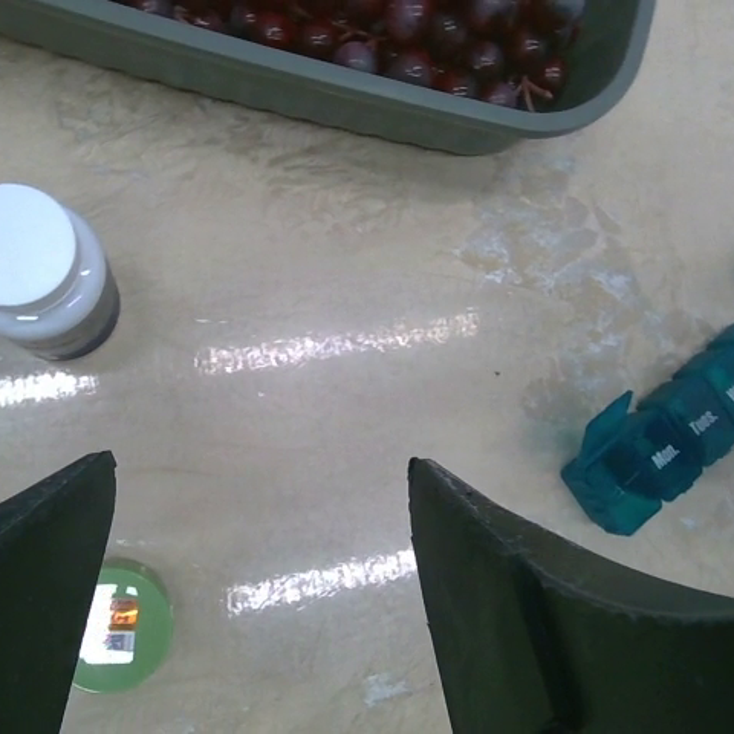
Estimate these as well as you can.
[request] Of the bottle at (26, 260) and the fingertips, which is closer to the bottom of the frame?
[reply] the fingertips
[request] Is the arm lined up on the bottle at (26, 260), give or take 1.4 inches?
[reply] no
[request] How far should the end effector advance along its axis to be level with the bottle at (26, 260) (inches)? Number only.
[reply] 2.5
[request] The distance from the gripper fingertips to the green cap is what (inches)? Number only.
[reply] 5.2
